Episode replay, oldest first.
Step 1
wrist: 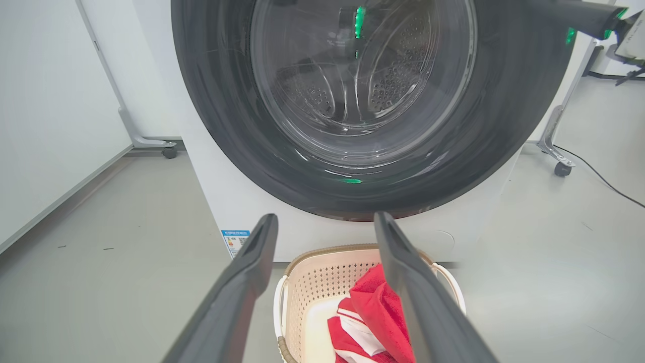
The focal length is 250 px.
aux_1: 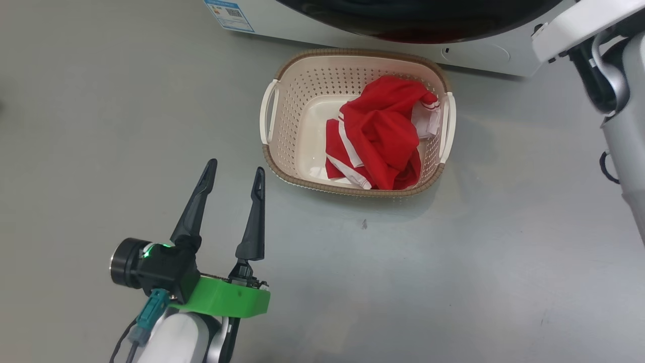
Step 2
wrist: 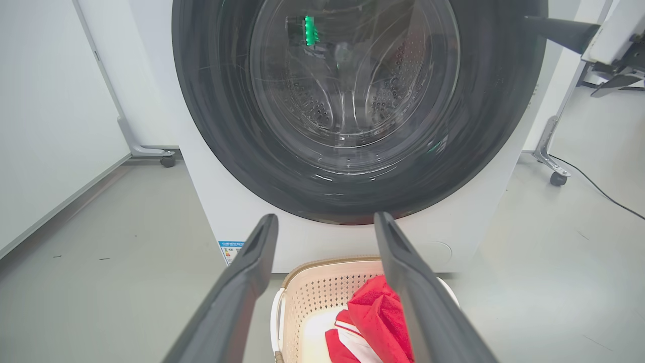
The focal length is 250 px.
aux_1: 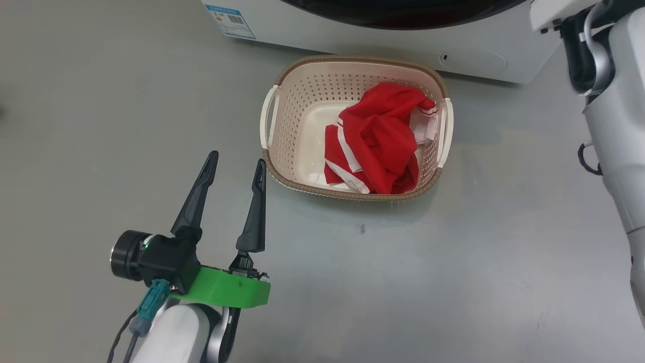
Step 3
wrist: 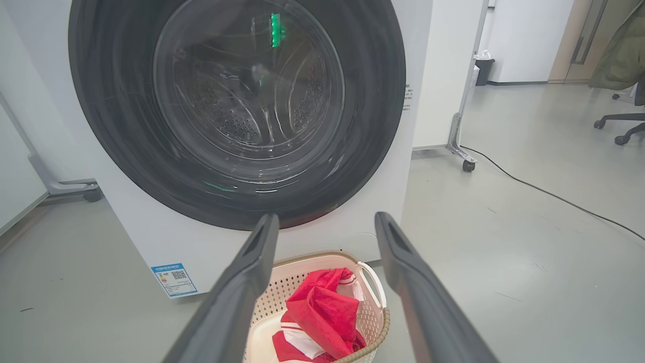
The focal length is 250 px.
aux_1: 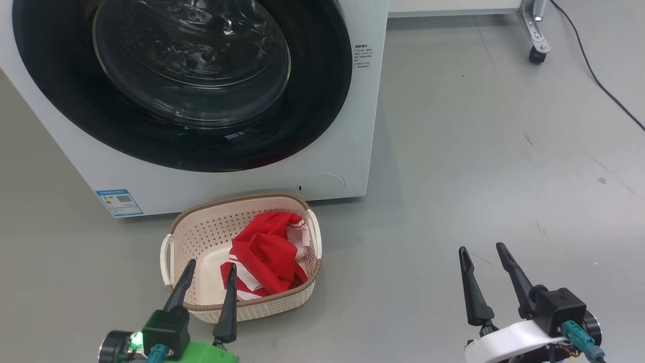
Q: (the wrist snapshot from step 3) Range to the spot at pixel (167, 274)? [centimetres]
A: 56.6 cm
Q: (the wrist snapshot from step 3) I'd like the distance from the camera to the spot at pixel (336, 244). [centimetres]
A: 61.9 cm
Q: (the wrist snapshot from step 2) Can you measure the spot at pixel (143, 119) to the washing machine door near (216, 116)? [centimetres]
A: 88.9 cm
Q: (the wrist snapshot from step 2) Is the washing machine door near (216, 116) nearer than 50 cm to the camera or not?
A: yep
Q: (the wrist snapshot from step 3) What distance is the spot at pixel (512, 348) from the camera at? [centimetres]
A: 49.5 cm
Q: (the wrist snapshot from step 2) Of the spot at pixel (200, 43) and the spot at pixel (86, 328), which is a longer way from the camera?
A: the spot at pixel (86, 328)
